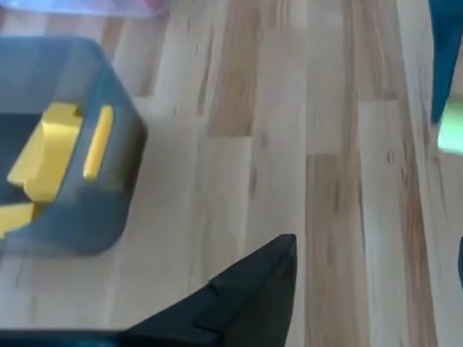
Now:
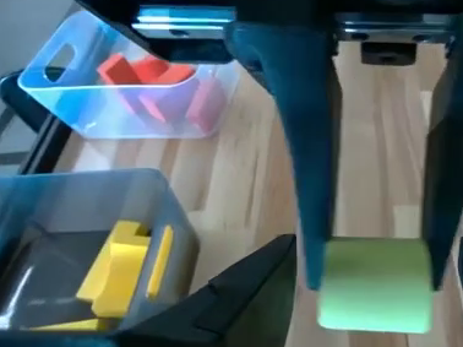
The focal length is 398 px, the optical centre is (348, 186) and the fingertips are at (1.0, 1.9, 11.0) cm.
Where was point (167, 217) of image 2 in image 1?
[106, 97]
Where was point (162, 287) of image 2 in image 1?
[101, 170]
